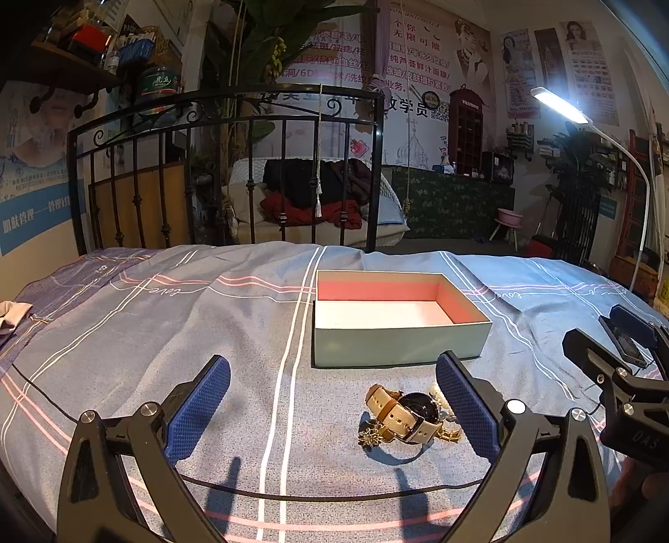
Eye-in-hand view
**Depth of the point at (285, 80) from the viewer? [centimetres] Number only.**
195.7

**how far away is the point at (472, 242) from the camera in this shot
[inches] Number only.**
101.4

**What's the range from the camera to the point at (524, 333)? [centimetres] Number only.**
29.2

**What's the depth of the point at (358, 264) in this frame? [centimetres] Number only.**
49.8

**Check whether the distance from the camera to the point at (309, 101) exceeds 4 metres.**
Nope

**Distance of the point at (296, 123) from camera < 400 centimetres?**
Yep

